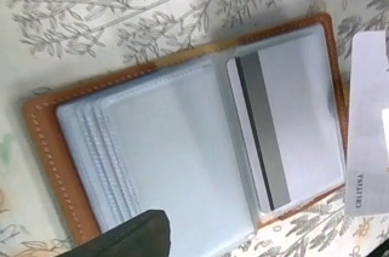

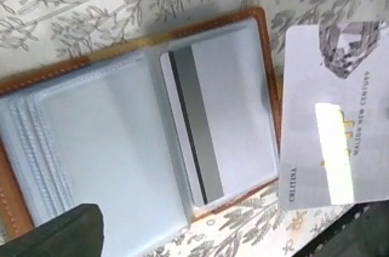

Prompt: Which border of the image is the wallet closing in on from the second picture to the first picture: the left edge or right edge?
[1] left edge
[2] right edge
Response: 2

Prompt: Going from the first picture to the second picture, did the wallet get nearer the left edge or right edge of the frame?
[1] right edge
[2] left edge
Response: 2

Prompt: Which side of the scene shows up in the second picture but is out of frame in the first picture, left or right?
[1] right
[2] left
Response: 1

